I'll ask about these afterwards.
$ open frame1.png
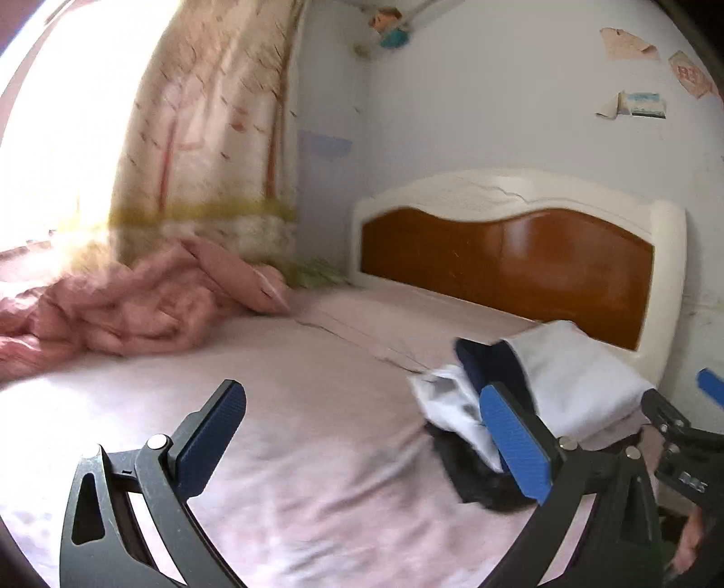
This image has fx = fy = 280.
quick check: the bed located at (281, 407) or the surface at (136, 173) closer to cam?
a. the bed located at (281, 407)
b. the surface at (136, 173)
a. the bed located at (281, 407)
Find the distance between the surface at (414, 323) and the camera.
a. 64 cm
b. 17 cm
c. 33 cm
a. 64 cm
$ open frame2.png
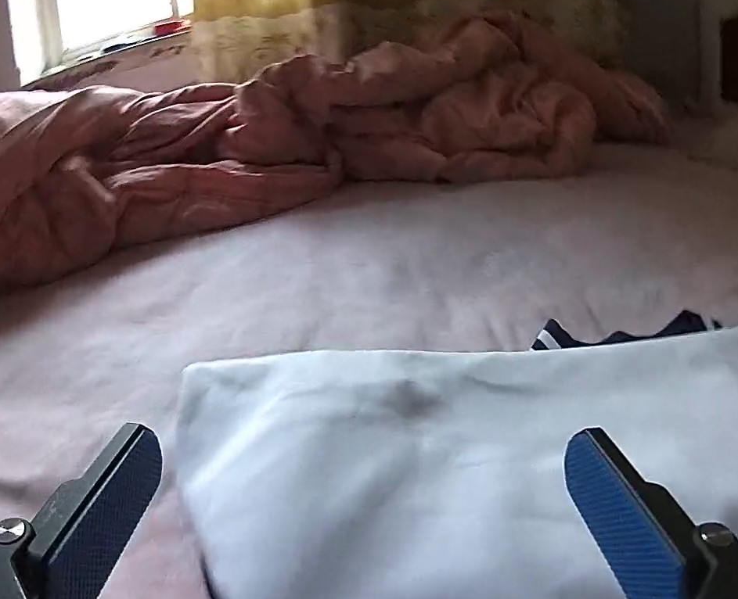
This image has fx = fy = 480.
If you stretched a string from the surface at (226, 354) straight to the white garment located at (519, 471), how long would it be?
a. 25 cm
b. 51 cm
a. 25 cm
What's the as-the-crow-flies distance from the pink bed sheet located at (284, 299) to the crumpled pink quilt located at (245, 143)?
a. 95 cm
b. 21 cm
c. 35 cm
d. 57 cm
c. 35 cm
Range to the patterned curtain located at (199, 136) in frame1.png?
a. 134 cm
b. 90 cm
b. 90 cm
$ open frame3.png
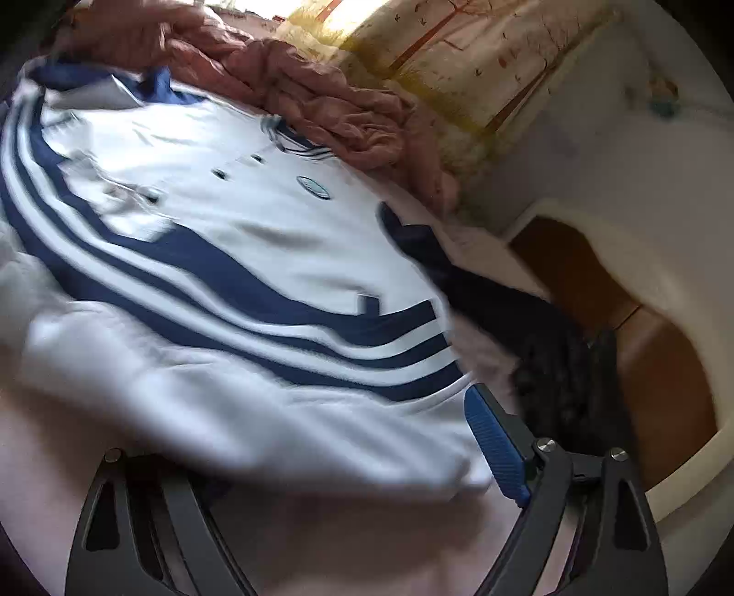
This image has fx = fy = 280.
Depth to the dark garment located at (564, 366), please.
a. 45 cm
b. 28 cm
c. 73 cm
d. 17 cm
b. 28 cm
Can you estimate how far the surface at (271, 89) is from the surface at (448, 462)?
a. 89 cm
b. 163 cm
a. 89 cm
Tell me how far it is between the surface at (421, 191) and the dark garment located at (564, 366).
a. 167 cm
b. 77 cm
b. 77 cm
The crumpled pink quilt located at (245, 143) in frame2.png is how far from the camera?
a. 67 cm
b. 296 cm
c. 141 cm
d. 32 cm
a. 67 cm
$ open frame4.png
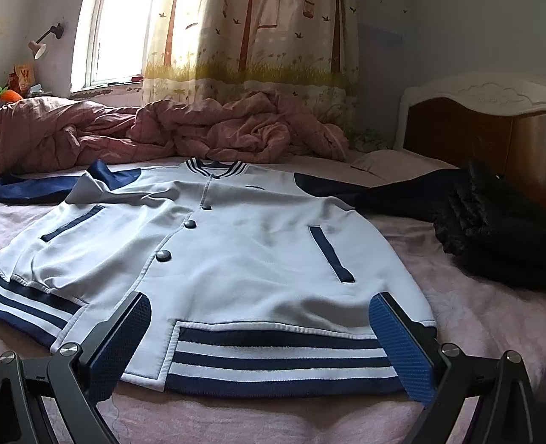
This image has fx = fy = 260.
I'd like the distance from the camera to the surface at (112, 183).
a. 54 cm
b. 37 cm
a. 54 cm
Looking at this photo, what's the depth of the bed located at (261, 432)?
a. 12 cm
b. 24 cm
a. 12 cm
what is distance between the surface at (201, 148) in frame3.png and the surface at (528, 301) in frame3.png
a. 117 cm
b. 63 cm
b. 63 cm
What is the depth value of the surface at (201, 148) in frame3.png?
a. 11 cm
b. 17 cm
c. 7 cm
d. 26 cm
d. 26 cm
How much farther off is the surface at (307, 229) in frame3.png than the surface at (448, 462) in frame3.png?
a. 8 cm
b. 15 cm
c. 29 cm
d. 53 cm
b. 15 cm
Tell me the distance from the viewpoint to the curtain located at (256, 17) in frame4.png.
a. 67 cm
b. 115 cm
b. 115 cm
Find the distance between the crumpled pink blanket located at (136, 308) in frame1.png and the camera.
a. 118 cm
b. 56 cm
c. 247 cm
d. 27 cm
b. 56 cm
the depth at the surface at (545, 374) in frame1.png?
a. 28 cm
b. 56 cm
a. 28 cm
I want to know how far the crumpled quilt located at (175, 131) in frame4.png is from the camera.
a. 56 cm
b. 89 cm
b. 89 cm
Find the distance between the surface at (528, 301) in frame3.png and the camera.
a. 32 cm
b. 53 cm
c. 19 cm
b. 53 cm
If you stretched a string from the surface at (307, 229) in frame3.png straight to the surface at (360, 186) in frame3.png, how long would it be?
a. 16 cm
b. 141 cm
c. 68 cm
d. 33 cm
d. 33 cm
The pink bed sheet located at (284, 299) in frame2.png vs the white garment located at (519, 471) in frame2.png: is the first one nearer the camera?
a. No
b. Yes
a. No
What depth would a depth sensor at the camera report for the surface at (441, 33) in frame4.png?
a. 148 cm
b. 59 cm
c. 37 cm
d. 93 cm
d. 93 cm
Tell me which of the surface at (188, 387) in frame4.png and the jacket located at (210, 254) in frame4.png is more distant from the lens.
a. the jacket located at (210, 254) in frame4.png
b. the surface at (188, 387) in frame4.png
a. the jacket located at (210, 254) in frame4.png
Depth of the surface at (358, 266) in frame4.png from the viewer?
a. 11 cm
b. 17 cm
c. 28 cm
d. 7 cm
c. 28 cm
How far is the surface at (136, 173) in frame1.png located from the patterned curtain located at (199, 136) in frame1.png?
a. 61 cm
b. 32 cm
b. 32 cm
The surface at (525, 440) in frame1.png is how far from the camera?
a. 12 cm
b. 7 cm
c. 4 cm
b. 7 cm
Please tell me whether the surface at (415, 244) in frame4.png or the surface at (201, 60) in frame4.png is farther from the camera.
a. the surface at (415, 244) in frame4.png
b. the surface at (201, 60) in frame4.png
b. the surface at (201, 60) in frame4.png
